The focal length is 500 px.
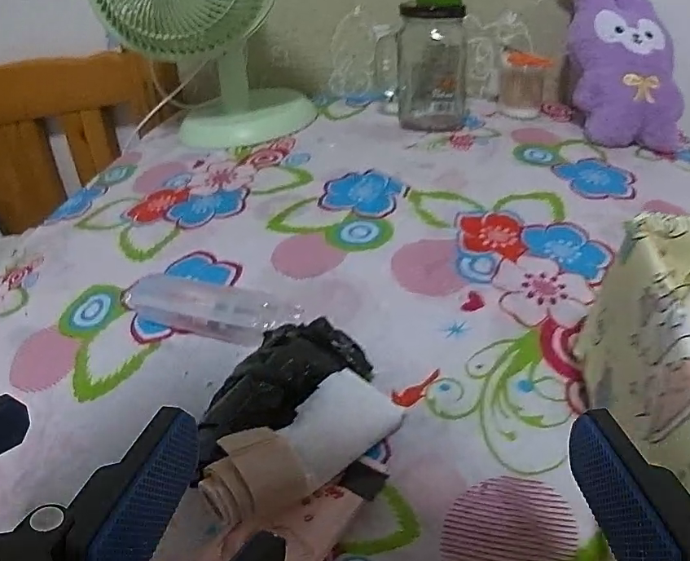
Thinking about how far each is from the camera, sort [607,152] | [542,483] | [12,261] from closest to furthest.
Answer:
[542,483], [12,261], [607,152]

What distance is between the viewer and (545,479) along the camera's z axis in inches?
7.75

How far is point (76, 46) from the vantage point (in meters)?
0.665

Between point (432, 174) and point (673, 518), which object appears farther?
point (432, 174)

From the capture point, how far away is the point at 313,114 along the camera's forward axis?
580 millimetres

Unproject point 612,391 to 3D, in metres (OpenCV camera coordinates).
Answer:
(0.108, 0.046, 0.180)

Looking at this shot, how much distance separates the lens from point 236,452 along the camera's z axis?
6.97 inches

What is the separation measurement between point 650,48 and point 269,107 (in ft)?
1.487

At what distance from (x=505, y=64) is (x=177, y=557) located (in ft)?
1.855

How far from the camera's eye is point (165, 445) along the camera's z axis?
0.097m

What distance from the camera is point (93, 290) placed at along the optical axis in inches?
13.28

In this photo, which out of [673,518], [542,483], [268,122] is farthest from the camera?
[268,122]

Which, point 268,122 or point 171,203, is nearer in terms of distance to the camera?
point 171,203

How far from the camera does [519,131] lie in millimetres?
518

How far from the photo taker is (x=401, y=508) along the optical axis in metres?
0.196

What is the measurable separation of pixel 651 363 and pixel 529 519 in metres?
0.087

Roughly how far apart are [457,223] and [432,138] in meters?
0.178

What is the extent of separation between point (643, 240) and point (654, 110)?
0.398 m

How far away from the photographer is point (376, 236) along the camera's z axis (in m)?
0.363

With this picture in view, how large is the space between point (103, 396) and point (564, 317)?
273mm

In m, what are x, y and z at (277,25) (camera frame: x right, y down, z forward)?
(-0.097, -0.344, 0.617)

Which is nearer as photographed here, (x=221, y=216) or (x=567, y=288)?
(x=567, y=288)

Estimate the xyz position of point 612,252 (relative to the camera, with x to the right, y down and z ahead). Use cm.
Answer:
(19.2, -2.0, 32.6)
